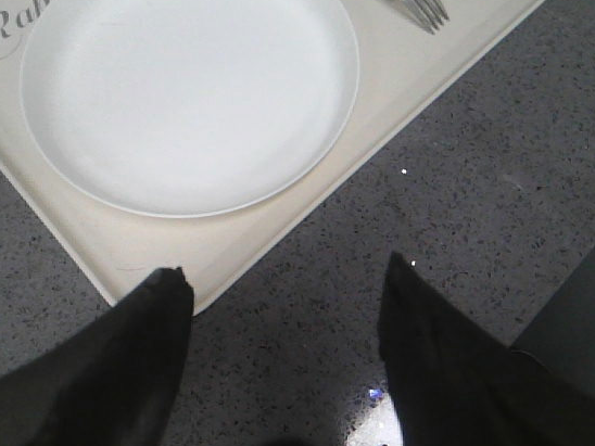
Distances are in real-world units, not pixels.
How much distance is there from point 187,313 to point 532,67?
0.905ft

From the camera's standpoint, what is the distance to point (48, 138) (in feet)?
0.905

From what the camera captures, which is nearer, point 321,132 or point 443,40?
point 321,132

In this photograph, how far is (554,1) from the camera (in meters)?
0.328

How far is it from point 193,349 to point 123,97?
146 millimetres

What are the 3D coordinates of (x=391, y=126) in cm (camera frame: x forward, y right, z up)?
(29.6, 5.3, 5.4)

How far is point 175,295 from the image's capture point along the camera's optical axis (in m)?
0.110

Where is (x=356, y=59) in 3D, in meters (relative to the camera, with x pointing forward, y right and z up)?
(0.290, 0.033, 0.091)

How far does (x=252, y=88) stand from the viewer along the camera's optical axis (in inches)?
11.83

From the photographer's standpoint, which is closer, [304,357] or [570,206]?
[304,357]

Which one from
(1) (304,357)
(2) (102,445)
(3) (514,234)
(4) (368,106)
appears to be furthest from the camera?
(4) (368,106)

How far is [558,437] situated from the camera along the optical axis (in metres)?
0.065

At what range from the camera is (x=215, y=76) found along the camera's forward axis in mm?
303

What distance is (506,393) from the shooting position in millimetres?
74

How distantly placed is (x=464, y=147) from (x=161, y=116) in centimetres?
16.9

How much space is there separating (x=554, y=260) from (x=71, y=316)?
24.0 cm

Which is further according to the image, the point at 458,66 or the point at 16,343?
the point at 458,66

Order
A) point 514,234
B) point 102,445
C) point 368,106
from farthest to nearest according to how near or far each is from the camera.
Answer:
point 368,106 → point 514,234 → point 102,445

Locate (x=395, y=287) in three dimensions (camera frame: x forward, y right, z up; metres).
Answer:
(0.109, 0.020, -0.013)

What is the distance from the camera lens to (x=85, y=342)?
85 millimetres

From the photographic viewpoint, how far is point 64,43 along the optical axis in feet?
0.993

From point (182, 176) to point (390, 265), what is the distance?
0.187 metres

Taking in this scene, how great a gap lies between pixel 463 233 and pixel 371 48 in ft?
0.401
